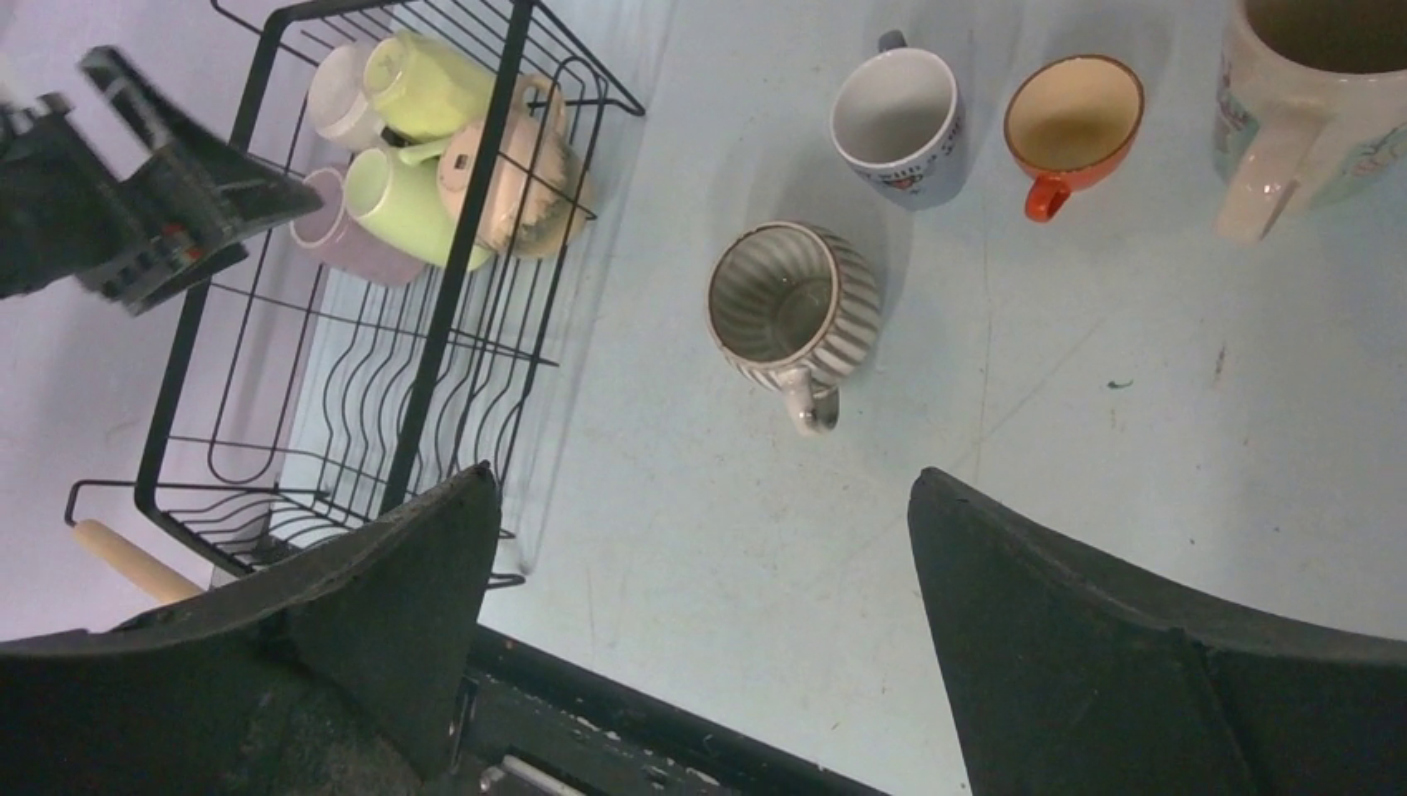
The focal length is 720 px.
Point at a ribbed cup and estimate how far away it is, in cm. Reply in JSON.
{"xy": [793, 304], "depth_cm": 47.8}
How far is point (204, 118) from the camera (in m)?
0.705
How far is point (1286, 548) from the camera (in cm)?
33.8
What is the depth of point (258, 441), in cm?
77.4
